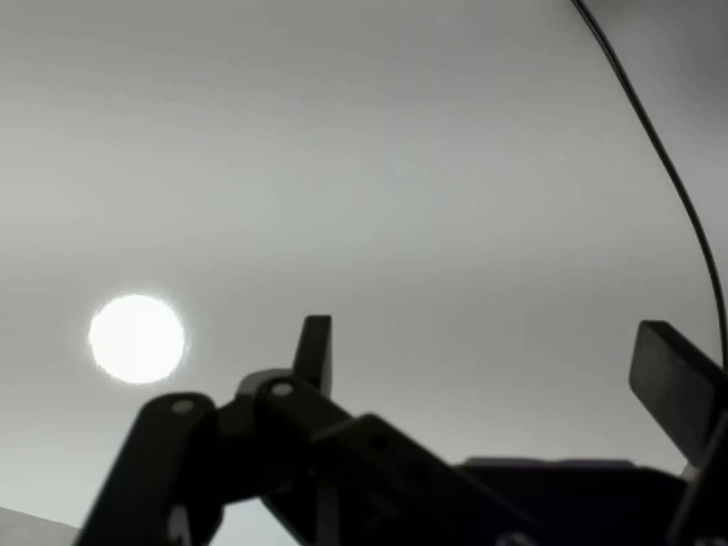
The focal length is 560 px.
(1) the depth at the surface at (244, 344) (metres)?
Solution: 0.418 metres
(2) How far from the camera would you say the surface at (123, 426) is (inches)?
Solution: 17.4 inches
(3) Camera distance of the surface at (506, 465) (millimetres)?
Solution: 95 millimetres
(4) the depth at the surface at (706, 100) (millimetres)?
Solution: 356 millimetres
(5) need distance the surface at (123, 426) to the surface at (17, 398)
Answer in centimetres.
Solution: 8.1 centimetres
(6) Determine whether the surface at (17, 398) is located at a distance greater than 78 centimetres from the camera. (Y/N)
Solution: N
